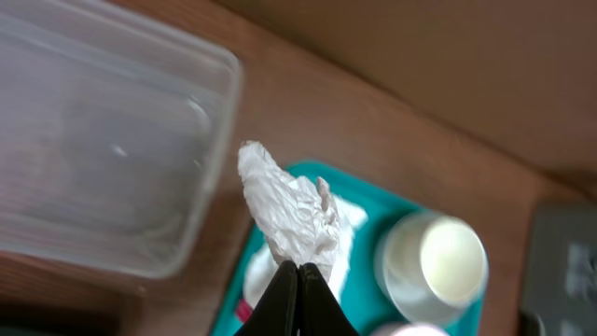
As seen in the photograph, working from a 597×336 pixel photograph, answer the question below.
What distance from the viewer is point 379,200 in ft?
1.235

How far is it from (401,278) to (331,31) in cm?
28.3

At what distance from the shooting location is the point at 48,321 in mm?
273

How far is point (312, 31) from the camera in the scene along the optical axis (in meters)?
0.357

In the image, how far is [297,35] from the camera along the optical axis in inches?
14.78

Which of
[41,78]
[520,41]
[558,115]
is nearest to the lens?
[520,41]

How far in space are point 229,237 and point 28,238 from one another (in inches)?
7.16

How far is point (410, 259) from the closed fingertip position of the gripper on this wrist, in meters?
0.235

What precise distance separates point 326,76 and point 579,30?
9.49 inches

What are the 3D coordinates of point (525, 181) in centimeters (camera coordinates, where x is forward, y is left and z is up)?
(45.1, -34.0, -1.9)

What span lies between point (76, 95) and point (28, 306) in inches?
7.96

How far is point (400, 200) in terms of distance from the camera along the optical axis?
1.227ft

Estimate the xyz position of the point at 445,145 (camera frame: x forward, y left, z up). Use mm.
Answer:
(421, -203, 33)

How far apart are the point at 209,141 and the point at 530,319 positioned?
0.465 meters

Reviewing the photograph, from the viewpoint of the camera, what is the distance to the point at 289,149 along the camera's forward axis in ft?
1.182

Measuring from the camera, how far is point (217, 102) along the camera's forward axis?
33.6 centimetres

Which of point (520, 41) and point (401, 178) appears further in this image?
point (401, 178)

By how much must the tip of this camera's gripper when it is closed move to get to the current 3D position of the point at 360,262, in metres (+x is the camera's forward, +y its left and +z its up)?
(0.265, -0.073, -0.078)

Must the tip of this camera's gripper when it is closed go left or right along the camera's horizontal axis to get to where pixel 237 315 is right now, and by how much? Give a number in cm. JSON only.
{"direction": "left", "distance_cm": 6.2}

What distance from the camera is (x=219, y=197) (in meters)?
0.331

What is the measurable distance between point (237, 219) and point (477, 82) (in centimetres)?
30.6

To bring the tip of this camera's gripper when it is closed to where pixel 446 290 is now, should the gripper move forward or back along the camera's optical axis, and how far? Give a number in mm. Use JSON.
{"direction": "forward", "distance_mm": 191}

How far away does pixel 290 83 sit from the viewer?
0.374m

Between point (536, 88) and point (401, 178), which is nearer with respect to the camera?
point (536, 88)

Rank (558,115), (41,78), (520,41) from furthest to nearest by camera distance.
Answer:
(558,115)
(41,78)
(520,41)

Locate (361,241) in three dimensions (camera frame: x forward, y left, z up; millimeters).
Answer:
(365, -74, -87)
